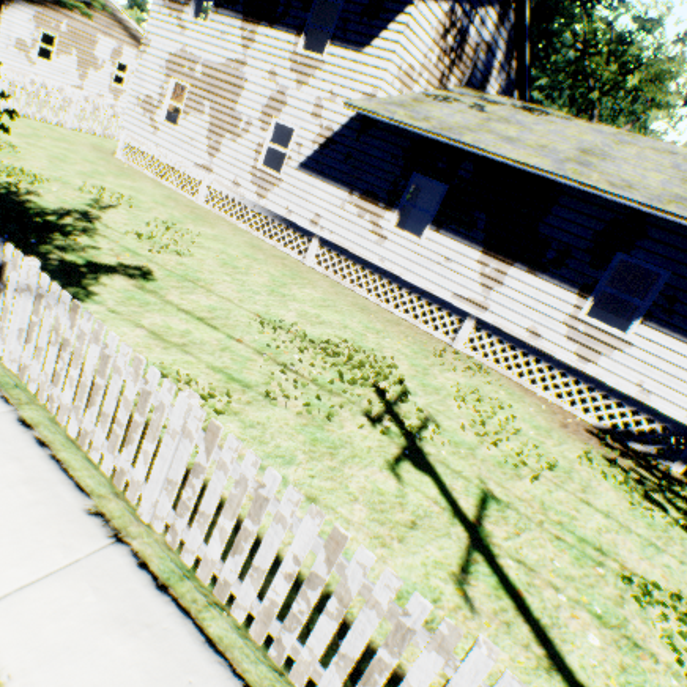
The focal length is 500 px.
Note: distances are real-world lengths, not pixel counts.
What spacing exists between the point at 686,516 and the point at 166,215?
13.5 m

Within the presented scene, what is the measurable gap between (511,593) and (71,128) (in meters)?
24.4

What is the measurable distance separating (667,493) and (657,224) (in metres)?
5.25

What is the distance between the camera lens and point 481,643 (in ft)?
9.79

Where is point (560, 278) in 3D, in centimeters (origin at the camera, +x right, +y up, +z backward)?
(478, 153, -1198)

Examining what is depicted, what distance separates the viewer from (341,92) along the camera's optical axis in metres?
13.9

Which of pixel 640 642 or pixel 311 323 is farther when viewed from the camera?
pixel 311 323

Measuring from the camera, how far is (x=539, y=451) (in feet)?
31.2

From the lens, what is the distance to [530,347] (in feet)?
41.2

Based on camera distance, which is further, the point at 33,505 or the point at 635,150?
the point at 635,150

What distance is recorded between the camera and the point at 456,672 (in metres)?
3.02

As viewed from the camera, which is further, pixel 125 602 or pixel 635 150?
pixel 635 150

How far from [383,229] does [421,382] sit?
17.4 feet

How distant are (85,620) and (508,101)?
17.6 metres

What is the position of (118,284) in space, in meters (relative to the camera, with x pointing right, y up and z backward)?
(-3.93, 1.04, -8.31)

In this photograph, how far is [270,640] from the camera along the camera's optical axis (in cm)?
387

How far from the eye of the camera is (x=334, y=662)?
3.42m

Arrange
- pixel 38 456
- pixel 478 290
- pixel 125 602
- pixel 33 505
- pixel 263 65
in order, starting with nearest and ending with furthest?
1. pixel 125 602
2. pixel 33 505
3. pixel 38 456
4. pixel 478 290
5. pixel 263 65

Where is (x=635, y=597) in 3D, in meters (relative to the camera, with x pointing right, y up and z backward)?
(3.34, -2.93, -6.57)

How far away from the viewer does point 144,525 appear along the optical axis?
13.6ft

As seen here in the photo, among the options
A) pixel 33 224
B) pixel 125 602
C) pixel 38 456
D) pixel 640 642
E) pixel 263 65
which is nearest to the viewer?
pixel 125 602

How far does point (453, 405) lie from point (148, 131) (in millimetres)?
15123

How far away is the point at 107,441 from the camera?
446cm
